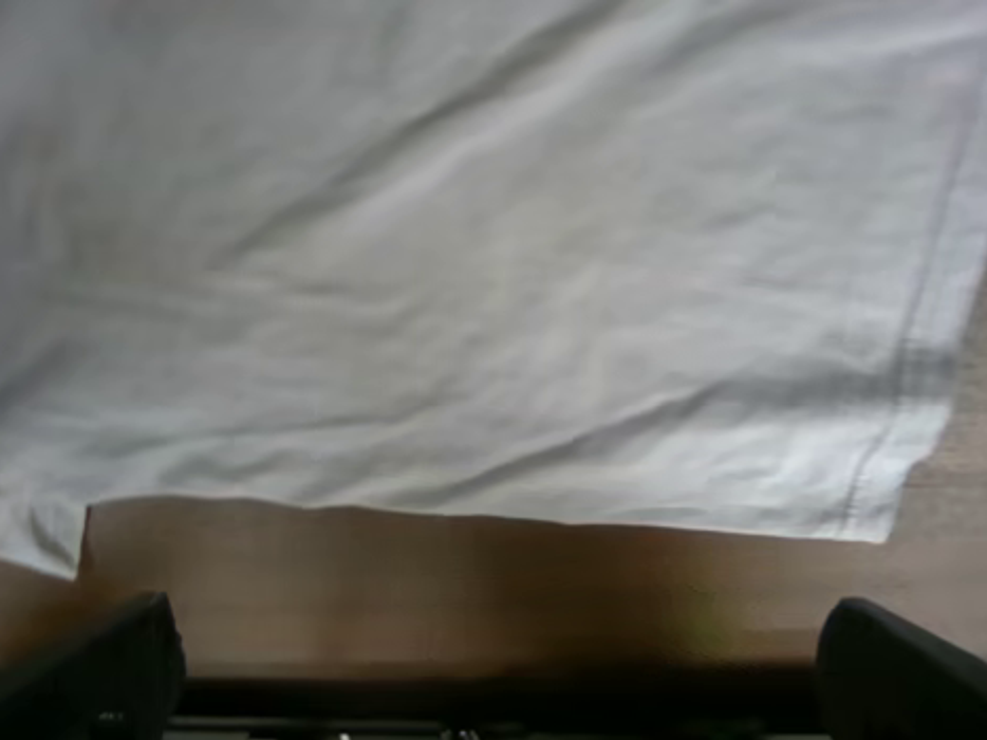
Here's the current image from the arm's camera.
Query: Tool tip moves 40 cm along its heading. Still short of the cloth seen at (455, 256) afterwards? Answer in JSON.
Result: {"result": false}
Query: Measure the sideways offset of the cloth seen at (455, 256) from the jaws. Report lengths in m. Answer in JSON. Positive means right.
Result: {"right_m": -0.019}
